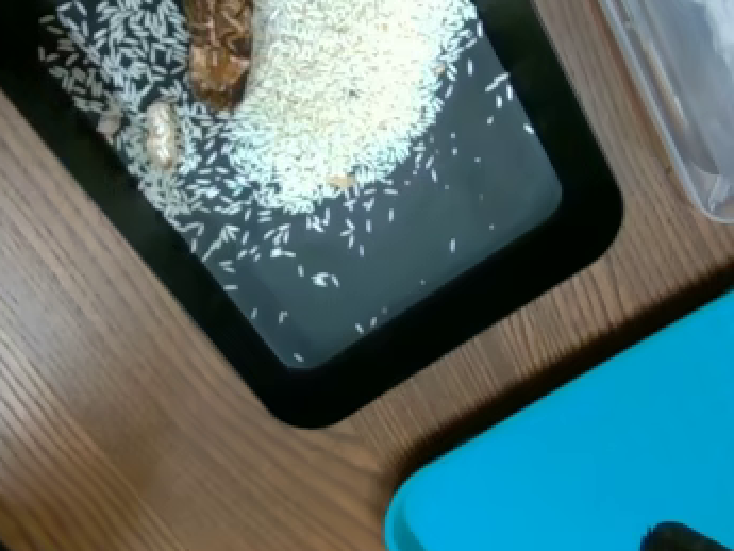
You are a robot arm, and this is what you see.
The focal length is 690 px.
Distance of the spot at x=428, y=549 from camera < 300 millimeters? no
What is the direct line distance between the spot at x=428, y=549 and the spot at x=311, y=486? I get 88 millimeters.
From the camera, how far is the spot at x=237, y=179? About 312 millimeters.
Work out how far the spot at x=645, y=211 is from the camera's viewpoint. I'd estimate 362 millimeters.
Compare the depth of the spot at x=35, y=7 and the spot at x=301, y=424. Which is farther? The more distant is the spot at x=301, y=424.
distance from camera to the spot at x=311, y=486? I'd estimate 385 millimeters.
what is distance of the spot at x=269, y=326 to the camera 342 millimeters, roughly.
